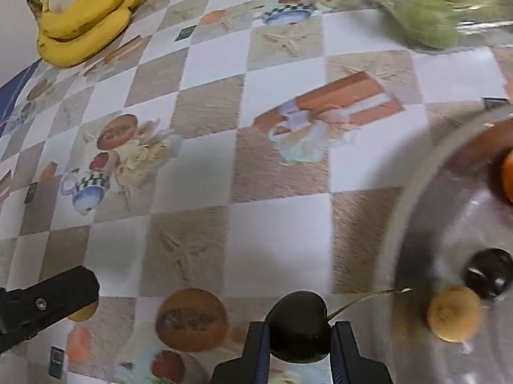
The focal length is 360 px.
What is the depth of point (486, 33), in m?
0.207
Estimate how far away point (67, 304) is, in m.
0.130
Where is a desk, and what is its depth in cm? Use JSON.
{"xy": [239, 168], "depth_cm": 23.6}
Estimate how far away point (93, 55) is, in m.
0.382
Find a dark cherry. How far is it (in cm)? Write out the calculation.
Location: (299, 327)
Edges: (292, 292), (304, 363)
Apparent size = sqrt((304 - 292)^2 + (363 - 292)^2) = 72 px
Physical size: about 2.7 cm
Depth = focal length * physical size / apparent size = 360 * 2.7 / 72 = 13.5 cm
